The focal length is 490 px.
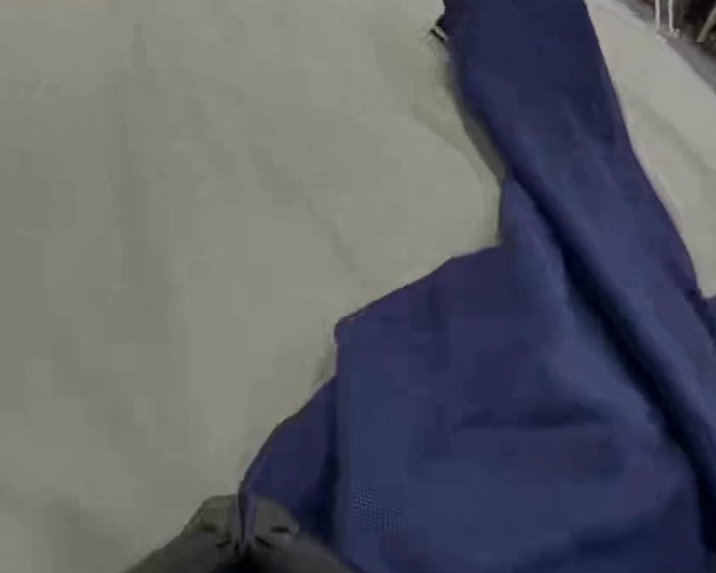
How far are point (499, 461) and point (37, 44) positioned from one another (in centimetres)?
33.4

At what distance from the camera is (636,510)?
156mm

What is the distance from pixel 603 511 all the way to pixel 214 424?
14.3cm

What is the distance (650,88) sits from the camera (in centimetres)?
41.7

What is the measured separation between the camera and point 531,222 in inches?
8.83

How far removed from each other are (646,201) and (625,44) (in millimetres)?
348

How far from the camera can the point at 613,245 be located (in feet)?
0.745

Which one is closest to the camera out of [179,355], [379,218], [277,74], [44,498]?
[44,498]

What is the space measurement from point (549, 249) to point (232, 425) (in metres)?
0.156

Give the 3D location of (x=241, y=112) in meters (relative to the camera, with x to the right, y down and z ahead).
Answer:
(-0.056, -0.088, 0.231)

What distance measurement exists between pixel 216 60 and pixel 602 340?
0.812ft

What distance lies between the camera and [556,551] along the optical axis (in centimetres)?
15.3

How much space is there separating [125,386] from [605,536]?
0.182 meters

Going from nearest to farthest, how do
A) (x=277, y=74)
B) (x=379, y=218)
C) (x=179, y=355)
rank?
(x=179, y=355), (x=379, y=218), (x=277, y=74)

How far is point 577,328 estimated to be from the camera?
0.653 feet

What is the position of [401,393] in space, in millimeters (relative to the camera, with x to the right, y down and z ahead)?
(16, 37, 167)

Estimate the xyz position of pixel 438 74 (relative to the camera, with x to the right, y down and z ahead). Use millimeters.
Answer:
(57, -136, 299)

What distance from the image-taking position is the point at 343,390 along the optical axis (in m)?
0.161

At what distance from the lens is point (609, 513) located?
15.5cm

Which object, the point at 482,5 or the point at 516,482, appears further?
the point at 482,5

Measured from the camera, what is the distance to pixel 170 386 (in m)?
0.149

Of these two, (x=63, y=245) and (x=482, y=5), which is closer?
(x=63, y=245)

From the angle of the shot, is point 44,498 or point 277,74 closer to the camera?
point 44,498
